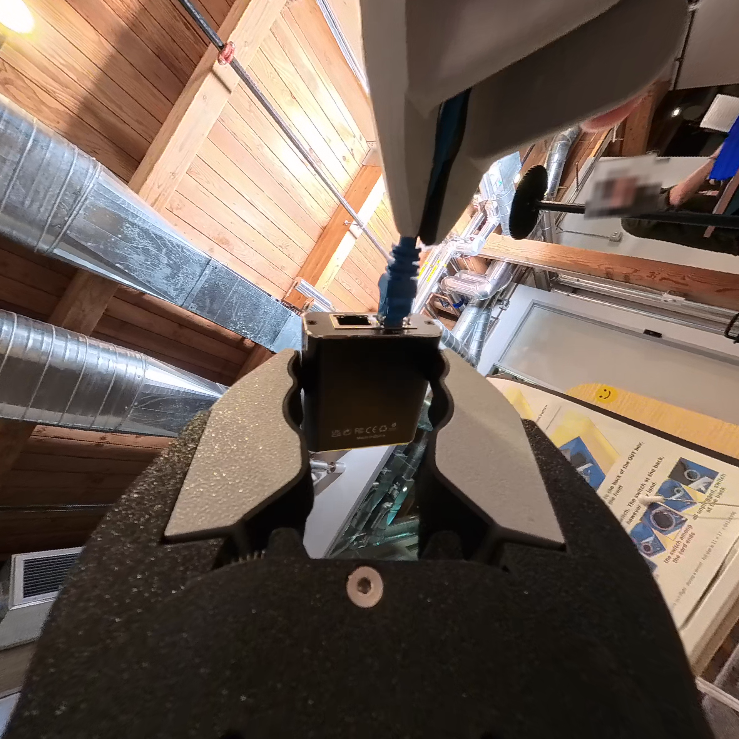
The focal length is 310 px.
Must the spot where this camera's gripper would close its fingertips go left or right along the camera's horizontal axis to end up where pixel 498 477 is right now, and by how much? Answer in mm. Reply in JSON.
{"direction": "right", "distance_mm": 31}

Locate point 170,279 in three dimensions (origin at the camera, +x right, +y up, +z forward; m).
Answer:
(-1.021, 0.463, 1.592)

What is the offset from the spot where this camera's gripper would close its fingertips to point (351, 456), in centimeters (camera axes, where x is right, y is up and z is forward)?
(-18.6, -93.6, 317.1)

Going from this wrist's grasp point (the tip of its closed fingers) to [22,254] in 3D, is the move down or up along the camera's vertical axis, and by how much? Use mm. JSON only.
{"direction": "up", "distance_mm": 594}

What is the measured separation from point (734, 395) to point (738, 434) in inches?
157.88

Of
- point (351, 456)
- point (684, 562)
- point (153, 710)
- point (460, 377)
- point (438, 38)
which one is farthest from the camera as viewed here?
point (351, 456)

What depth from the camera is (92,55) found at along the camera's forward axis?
4.982 feet

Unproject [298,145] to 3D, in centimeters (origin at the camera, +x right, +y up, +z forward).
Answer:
(-43.2, 136.5, 188.8)

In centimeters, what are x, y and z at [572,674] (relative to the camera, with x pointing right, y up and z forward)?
(2.7, -4.0, 4.1)

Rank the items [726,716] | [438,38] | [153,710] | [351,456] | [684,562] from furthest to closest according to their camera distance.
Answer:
[351,456], [726,716], [684,562], [438,38], [153,710]

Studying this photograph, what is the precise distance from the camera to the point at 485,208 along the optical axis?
310.6 centimetres

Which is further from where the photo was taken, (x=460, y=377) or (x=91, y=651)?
(x=460, y=377)

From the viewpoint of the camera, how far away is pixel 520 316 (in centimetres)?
409.6

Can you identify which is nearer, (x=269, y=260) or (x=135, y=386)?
(x=135, y=386)

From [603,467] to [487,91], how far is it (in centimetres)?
44.8

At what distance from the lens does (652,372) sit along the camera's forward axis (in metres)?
3.29

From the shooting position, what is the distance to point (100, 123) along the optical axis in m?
1.63

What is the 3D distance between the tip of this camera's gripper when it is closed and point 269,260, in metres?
2.69

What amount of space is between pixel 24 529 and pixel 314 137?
351.0 cm

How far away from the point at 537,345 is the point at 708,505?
409.6cm

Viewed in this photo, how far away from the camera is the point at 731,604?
0.893ft

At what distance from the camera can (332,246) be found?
2637 mm

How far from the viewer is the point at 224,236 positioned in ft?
7.36

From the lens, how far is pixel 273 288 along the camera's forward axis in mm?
2668

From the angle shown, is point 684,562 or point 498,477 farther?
point 684,562

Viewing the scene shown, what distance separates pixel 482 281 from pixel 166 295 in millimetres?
3000

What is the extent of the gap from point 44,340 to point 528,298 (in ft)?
14.99
